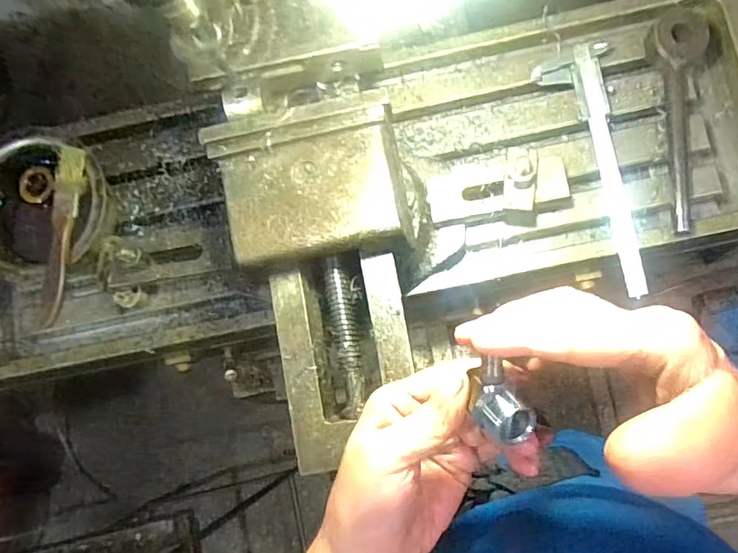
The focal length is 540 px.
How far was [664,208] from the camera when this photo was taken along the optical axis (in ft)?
1.491

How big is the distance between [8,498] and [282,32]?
1457 millimetres

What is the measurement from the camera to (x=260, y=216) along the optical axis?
1.284 ft

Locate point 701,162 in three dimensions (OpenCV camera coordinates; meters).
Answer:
(0.319, -0.109, 0.490)

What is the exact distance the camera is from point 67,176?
0.502 meters

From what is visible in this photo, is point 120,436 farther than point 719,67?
Yes

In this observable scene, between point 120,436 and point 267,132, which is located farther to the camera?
point 120,436

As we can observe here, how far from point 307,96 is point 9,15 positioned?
1.709 m

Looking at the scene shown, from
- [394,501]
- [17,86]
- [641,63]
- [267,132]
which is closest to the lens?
[394,501]

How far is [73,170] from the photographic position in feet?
1.654

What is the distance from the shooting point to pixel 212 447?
4.740ft

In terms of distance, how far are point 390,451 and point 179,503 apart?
3.945 ft

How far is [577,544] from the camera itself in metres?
0.263

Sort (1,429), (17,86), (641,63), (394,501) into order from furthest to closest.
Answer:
(17,86) → (1,429) → (641,63) → (394,501)

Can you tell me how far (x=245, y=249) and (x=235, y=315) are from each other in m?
0.149

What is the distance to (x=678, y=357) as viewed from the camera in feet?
0.648

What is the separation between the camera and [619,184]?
0.458 metres

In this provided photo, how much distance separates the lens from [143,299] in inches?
20.44

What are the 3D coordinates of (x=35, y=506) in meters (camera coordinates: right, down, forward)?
(-0.835, 0.589, 1.416)

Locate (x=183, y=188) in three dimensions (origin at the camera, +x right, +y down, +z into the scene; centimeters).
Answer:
(-17.3, -8.1, 54.3)

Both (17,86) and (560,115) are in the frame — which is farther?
(17,86)

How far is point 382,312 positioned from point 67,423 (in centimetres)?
136.2

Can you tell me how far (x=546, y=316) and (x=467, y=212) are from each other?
219 mm
